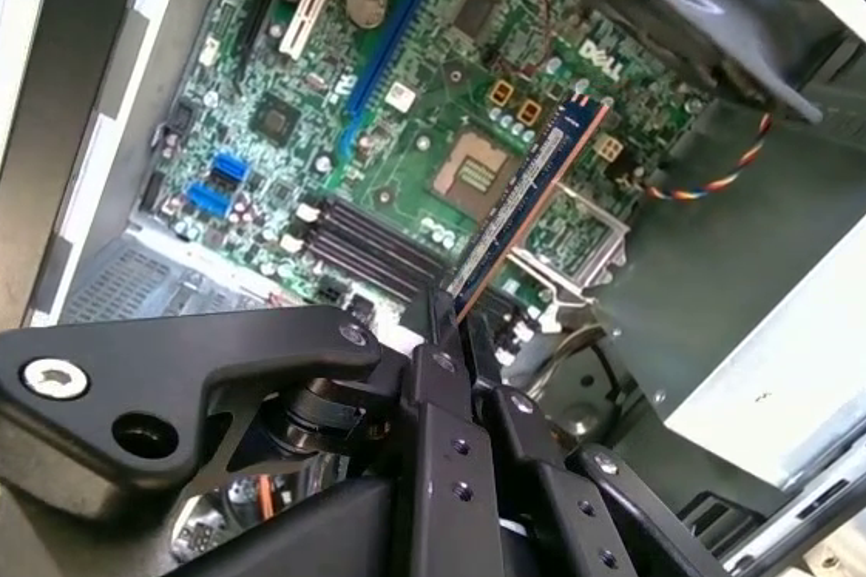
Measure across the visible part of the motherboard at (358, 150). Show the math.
Real size ≈ 28.3 cm
Endpoints: (156, 150), (669, 150)
Size in pixels = 669 - 156 = 513 px
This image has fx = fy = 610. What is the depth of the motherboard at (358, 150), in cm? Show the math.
Depth = focal length × real size / size in pixels = 610 × 28.3 / 513 = 33.7 cm
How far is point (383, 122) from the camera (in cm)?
33.1
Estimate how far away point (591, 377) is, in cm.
42.8
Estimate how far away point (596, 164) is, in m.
0.34
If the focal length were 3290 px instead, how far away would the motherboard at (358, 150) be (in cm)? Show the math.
Depth = focal length × real size / size in pixels = 3290 × 28.3 / 513 = 181.5 cm
